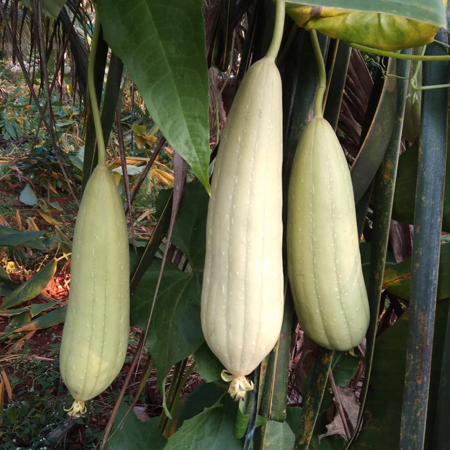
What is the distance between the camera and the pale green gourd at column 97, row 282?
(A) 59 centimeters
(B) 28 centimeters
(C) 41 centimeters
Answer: (A) 59 centimeters
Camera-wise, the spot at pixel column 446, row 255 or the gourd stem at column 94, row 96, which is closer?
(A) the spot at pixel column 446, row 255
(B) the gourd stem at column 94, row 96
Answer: (B) the gourd stem at column 94, row 96
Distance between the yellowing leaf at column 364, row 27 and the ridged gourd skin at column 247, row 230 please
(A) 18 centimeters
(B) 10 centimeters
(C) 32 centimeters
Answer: (A) 18 centimeters
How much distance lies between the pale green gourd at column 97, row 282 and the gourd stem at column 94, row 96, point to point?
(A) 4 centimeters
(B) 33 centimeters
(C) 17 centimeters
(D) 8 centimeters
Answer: (C) 17 centimeters
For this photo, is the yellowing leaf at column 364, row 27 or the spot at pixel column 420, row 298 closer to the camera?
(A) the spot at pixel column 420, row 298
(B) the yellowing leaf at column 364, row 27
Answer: (B) the yellowing leaf at column 364, row 27
